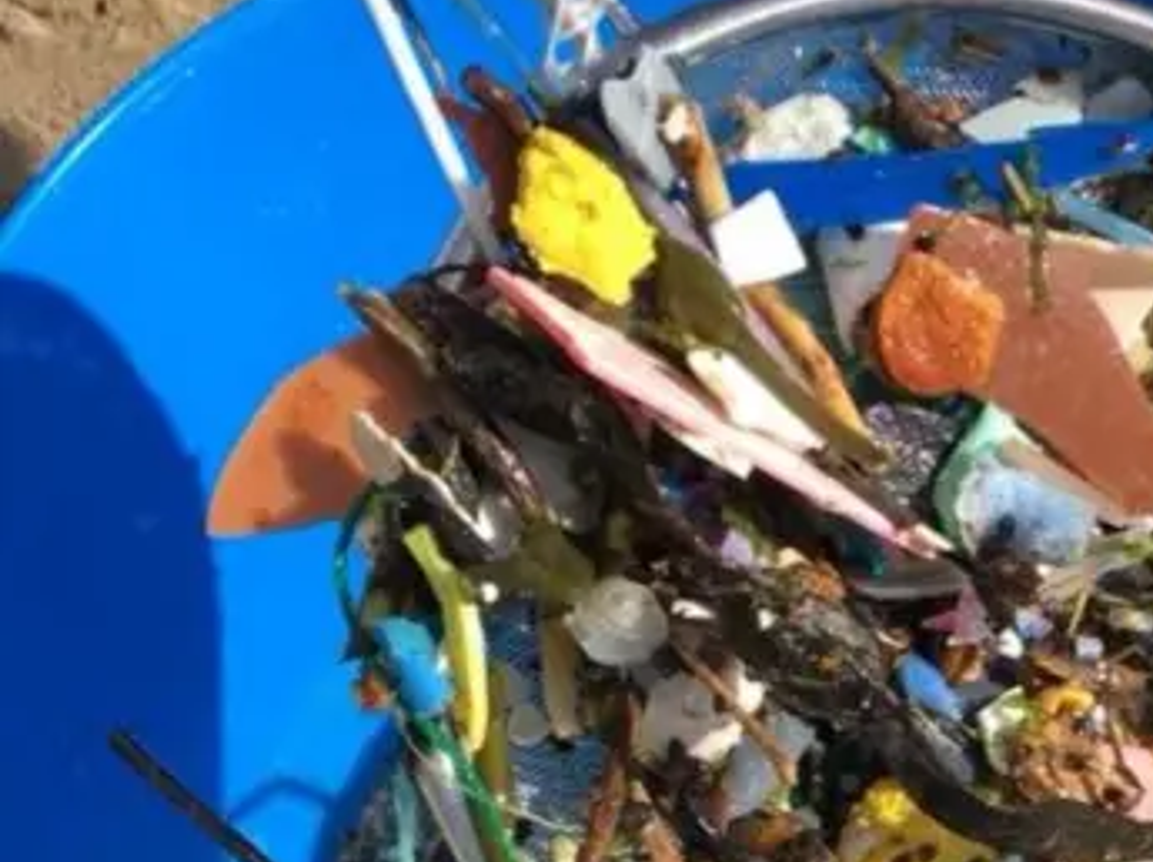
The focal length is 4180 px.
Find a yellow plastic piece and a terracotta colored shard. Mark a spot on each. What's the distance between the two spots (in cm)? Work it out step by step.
Yellow plastic piece: pixel (456, 636), depth ≈ 65.6 cm
Terracotta colored shard: pixel (1071, 359), depth ≈ 68.7 cm
Gap in the image plane ≈ 10.6 cm
Depth gap = 68.7 - 65.6 = 3.1 cm
Total distance = sqrt(gap in the image plane^2 + depth gap^2) = sqrt(10.6^2 + 3.1^2) = 11.0 cm
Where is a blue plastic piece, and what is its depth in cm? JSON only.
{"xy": [944, 172], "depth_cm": 71.9}
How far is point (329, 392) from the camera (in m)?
0.65
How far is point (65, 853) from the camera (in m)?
0.75
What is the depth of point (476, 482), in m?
0.65
